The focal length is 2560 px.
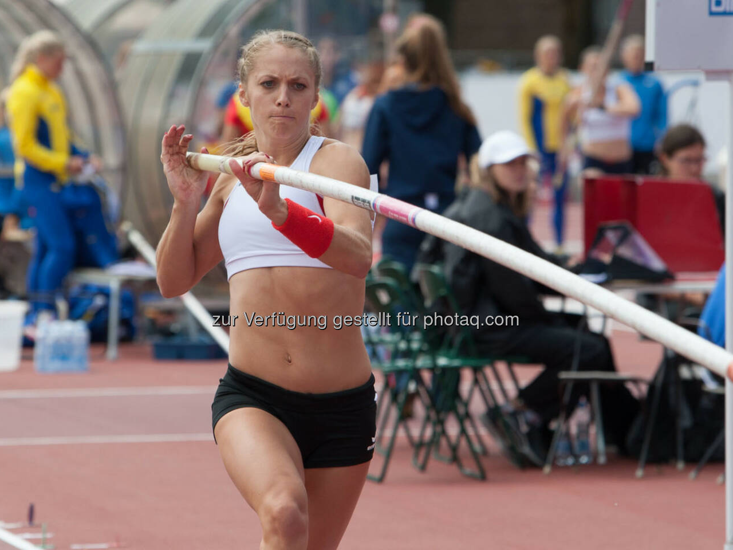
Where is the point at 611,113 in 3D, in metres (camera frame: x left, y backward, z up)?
(-2.60, -27.12, 1.71)

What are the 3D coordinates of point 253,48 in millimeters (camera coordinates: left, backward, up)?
(332, -7513, 663)

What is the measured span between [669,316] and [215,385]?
176 inches

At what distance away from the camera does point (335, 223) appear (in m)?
7.16

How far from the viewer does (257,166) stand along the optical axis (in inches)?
261

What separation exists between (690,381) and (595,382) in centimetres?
71

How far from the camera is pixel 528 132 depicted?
33088 mm

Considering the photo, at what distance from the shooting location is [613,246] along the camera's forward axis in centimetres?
1474

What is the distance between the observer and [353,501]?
7352mm

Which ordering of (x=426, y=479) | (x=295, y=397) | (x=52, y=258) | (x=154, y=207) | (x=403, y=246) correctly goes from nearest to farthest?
1. (x=295, y=397)
2. (x=426, y=479)
3. (x=403, y=246)
4. (x=52, y=258)
5. (x=154, y=207)

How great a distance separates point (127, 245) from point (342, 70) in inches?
597

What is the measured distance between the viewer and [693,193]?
52.5 feet

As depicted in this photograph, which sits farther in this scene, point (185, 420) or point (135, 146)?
point (135, 146)

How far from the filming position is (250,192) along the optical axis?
6.66 m

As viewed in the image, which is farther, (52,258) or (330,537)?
(52,258)

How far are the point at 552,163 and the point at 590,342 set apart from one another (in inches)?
806

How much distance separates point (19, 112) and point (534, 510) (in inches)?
418

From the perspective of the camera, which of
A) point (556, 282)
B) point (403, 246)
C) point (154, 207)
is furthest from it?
point (154, 207)

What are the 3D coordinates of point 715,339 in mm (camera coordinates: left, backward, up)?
(-1829, -13409, -338)

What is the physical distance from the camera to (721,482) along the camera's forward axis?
13448mm

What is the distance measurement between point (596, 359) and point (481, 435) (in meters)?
2.13

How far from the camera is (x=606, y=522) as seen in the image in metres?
11.9
